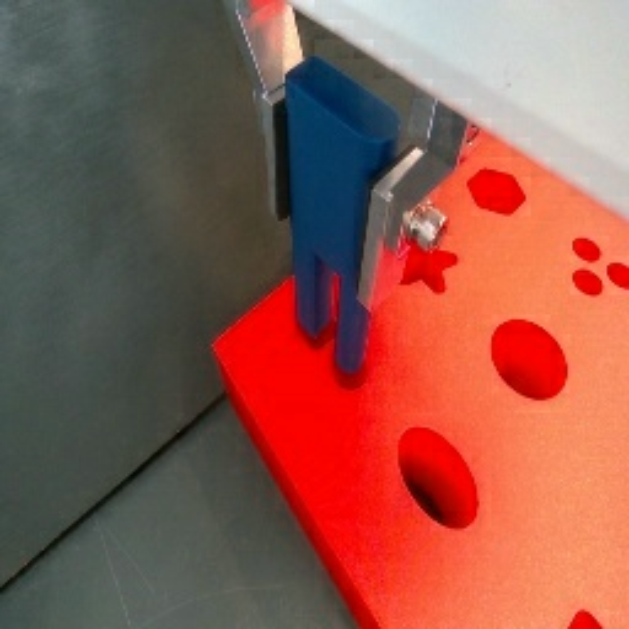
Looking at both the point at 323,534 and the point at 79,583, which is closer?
the point at 323,534

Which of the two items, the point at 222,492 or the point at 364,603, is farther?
the point at 222,492

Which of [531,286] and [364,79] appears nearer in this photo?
[531,286]

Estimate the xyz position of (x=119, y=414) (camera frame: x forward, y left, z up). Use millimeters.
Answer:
(211, 104, -40)

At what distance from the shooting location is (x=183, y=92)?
21.6 cm

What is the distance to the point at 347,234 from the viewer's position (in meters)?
0.133

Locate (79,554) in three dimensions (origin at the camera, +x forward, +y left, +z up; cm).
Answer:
(20.3, 12.1, -9.5)

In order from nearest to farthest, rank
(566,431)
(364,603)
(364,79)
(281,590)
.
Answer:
1. (364,603)
2. (566,431)
3. (281,590)
4. (364,79)

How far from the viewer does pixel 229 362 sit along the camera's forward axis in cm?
19.6

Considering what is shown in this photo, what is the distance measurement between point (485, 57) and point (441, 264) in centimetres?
16.0

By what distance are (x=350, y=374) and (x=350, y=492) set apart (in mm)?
43

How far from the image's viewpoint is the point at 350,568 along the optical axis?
14.9 centimetres

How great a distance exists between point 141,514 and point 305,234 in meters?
0.152

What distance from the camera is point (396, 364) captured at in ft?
0.624

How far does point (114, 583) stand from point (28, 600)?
0.140ft

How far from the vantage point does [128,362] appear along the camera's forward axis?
21.1 centimetres

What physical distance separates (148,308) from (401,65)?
177mm

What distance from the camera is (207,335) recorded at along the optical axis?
0.754 ft

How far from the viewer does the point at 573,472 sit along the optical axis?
16.1 cm

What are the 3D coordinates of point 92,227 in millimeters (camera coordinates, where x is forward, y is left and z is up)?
(200, 112, 35)

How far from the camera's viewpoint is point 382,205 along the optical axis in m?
0.107

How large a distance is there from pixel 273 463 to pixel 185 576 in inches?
2.60

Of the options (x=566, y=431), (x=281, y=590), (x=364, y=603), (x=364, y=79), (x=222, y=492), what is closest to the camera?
(x=364, y=603)
